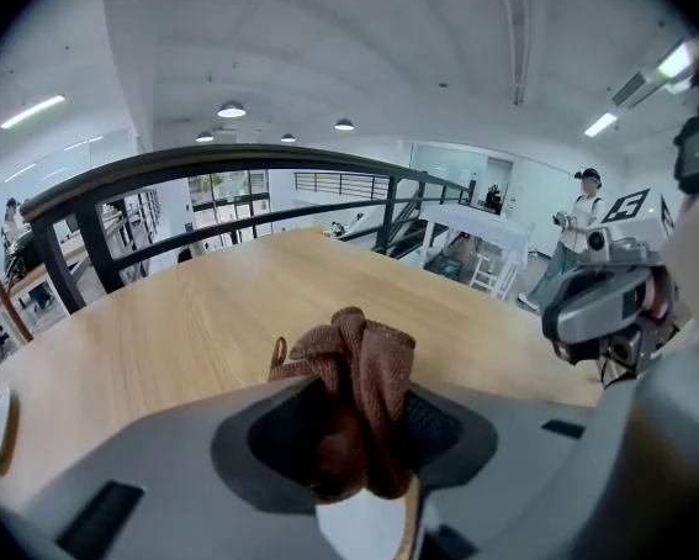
Depth to point <371, 405>, please.
0.081 metres.
In terms of distance from the camera, does point <276, 348> exceed point <348, 413>?
Yes.
Judging from the image, how far is point <371, 405> from the cloth at <356, 391>?
0.010 metres.
between point <331, 288> and the cloth at <356, 391> which is further from camera
Point <331, 288>.
Estimate the distance that separates point <331, 288> and point <186, 294>.
0.251 metres.
How much distance separates the camera from point <212, 274>?
0.316 metres.
Along the viewing direction, how far away is point <186, 294>?
0.258 metres.
